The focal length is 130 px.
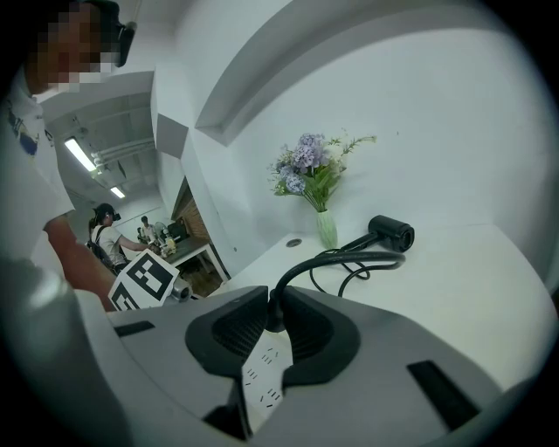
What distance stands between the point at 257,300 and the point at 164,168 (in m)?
2.808

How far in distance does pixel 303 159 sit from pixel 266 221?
21.46 inches

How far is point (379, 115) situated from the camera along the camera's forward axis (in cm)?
26.5

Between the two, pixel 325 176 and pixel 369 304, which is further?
pixel 325 176

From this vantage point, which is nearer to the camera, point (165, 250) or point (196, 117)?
point (196, 117)

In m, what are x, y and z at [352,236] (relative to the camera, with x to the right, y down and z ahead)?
(0.263, 0.057, 0.439)

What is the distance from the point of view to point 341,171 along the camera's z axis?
36.3 centimetres

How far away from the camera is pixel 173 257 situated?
1173 mm

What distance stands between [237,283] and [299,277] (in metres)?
0.212

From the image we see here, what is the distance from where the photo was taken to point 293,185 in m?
0.290

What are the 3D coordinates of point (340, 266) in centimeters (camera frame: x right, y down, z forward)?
(15.9, 12.2, 31.7)

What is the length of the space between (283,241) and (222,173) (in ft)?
1.716

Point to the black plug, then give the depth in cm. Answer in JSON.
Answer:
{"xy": [272, 317], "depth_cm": 10.1}

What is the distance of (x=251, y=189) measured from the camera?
0.737m

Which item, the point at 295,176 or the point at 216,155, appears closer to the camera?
the point at 295,176

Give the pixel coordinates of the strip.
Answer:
(263, 385)

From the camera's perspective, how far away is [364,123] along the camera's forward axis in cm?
30.1

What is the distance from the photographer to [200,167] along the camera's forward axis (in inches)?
25.02

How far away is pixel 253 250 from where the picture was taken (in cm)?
82.5
